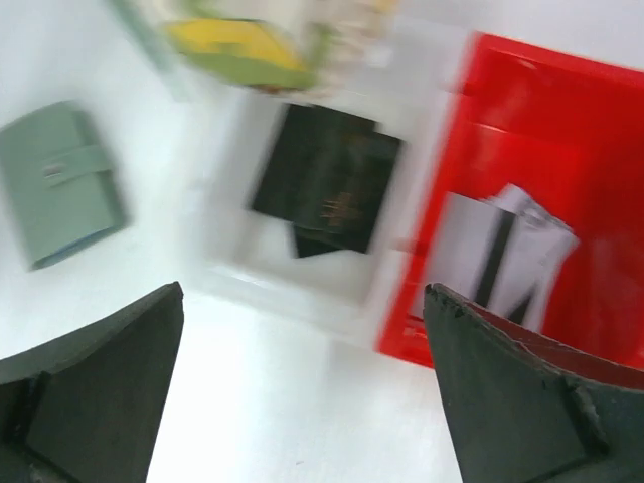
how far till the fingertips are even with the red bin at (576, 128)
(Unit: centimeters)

14.4 cm

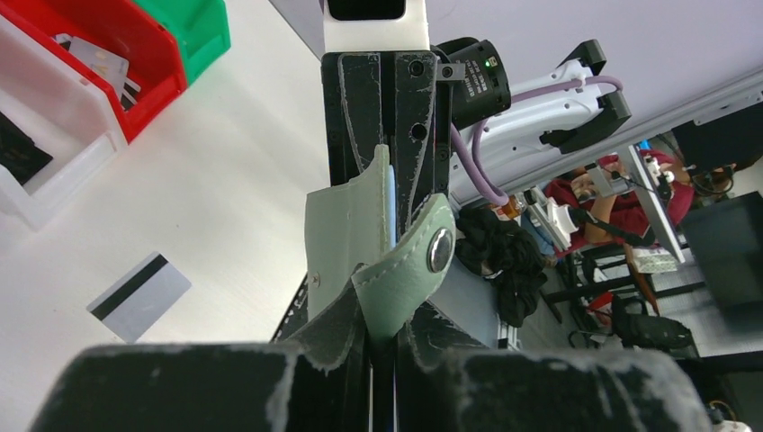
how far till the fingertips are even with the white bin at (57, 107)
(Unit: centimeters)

24.1 cm

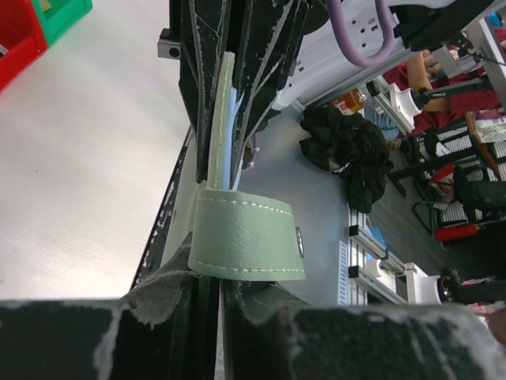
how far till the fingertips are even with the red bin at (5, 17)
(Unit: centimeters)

35.2 cm

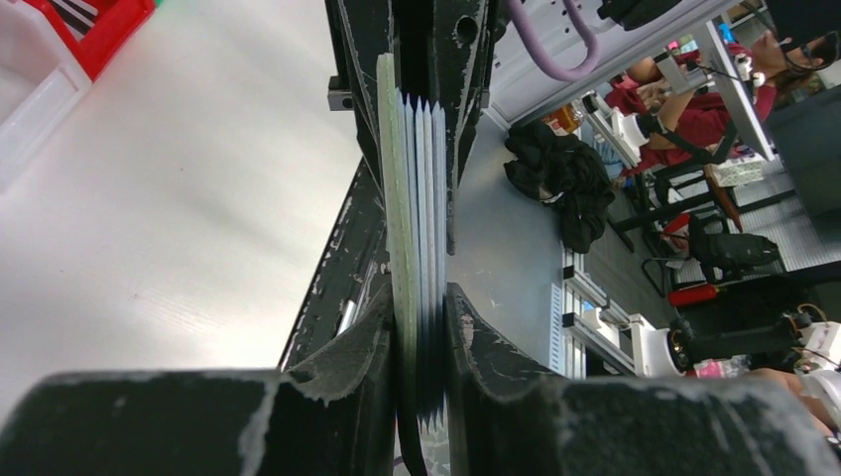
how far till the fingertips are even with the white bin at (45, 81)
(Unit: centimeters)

23.3 cm

